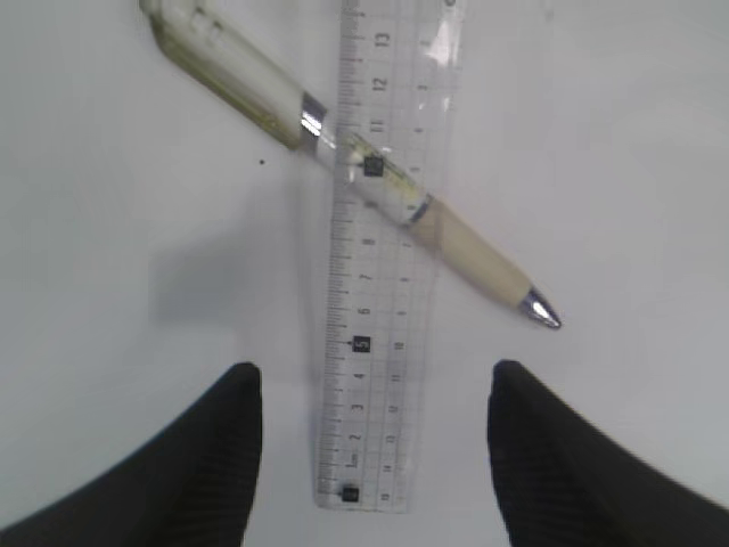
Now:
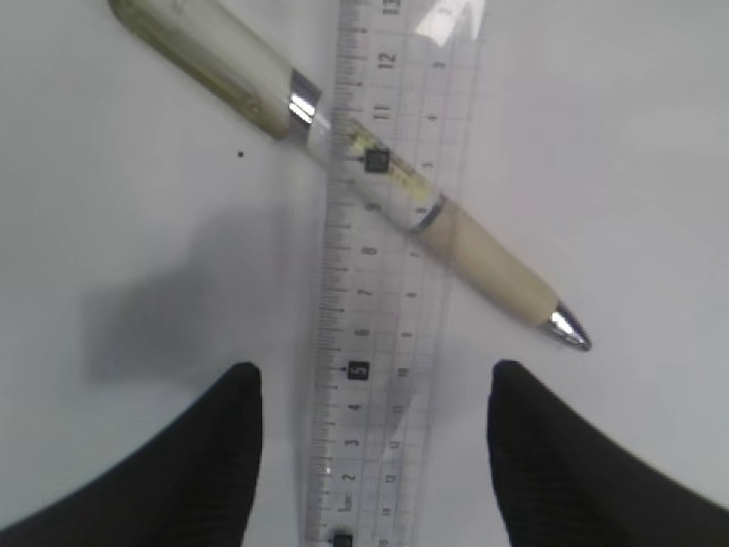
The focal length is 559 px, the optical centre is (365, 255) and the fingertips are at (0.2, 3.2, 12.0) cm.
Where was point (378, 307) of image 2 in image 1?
[377, 289]
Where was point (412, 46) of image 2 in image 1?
[400, 72]
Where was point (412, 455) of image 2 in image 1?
[409, 418]
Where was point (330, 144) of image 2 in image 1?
[335, 152]
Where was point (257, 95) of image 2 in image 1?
[275, 113]
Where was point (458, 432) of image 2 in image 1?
[448, 394]
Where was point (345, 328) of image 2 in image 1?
[350, 308]
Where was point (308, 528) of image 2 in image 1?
[320, 482]
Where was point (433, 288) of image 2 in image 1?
[423, 274]
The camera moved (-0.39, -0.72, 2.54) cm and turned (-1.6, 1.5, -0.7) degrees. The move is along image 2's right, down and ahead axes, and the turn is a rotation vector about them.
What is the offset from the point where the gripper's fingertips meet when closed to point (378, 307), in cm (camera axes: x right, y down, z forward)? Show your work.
In image 1: (377, 289)
Lens distortion: small
Without the rotation = (377, 289) rotated by (1.6, -1.5, 0.7) degrees = (362, 273)
Shift in y = 273 - 307 = -34 px
Pixels from centre = 273 - 255 = 18 px
Depth = (focal length * move down - pixels from centre * move ahead) / shift = (559 * (-0.72) - 18 * 2.54) / (-34) = (-402.48 - 45.72) / (-34) = -448.2 / (-34) = 13.2 cm
Right of the camera = (x - centre x) * depth / focal length = (378 - 365) * 13.2 / 559 = 0.3 cm
Down from the camera = (y - centre y) * depth / focal length = (307 - 255) * 13.2 / 559 = 1.2 cm
From the fingertips = (right, down, depth) - fingertips = (0.3, 1.2, 13.2) - (0.2, 3.2, 12.0) = (0.1, -2.0, 1.2) cm
Would the fingertips close on that exact spot? no
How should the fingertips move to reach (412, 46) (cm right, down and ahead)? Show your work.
In image 1: (400, 72)
Lens distortion: small
Without the rotation = (400, 72) rotated by (1.6, -1.5, 0.7) degrees = (388, 55)
Shift in x = 388 - 412 = -24 px
Pixels from centre = 388 - 365 = 23 px
Depth = (focal length * move right - pixels from centre * move ahead) / shift = (559 * (-0.39) - 23 * 2.54) / (-24) = (-218.01 - 58.42) / (-24) = -276.43 / (-24) = 11.5 cm
Right of the camera = (x - centre x) * depth / focal length = (412 - 365) * 11.5 / 559 = 1.0 cm
Down from the camera = (y - centre y) * depth / focal length = (46 - 255) * 11.5 / 559 = -4.3 cm
From the fingertips = (right, down, depth) - fingertips = (1.0, -4.3, 11.5) - (0.2, 3.2, 12.0) = (0.8, -7.5, -0.5) cm
Would the fingertips close on that exact spot? no
